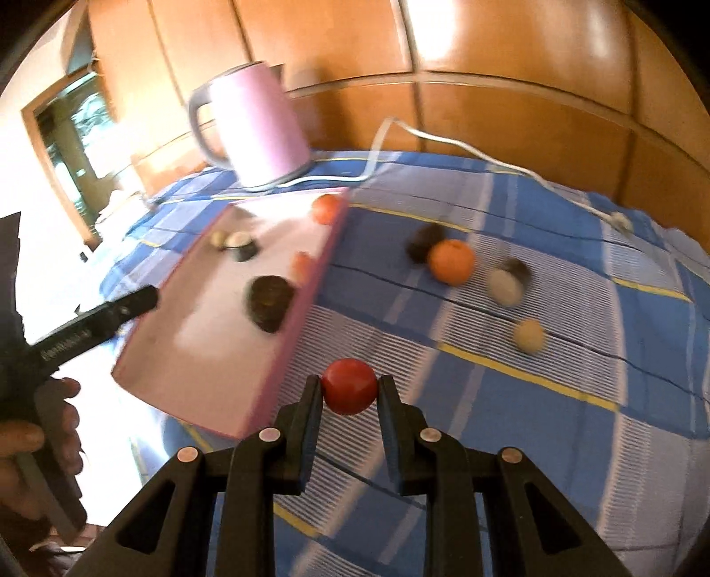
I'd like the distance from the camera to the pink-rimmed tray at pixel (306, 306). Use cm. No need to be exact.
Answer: approx. 22 cm
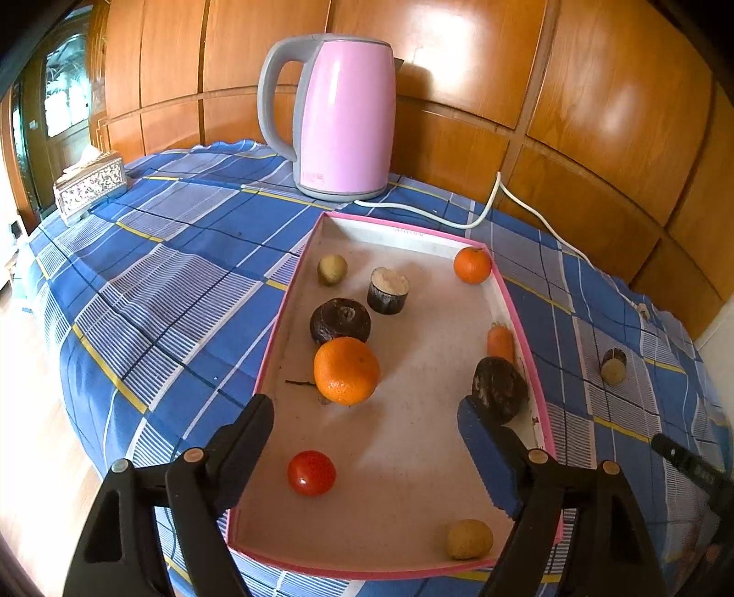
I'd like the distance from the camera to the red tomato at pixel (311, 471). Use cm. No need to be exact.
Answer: approx. 12 cm
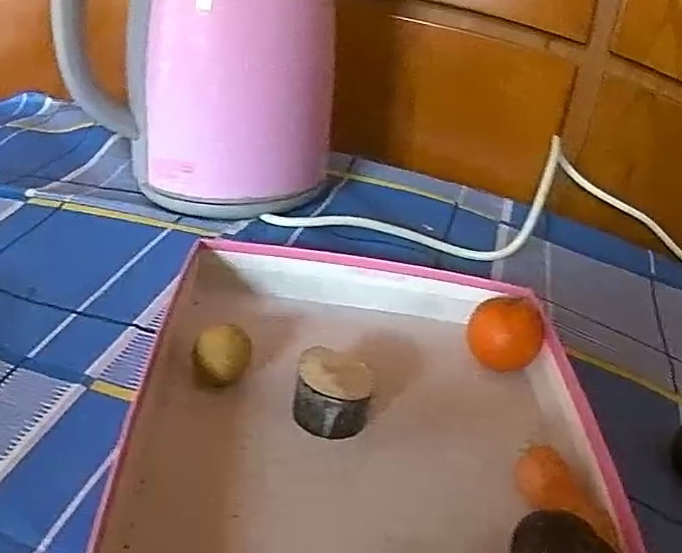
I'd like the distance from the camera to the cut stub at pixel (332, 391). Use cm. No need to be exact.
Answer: approx. 24 cm
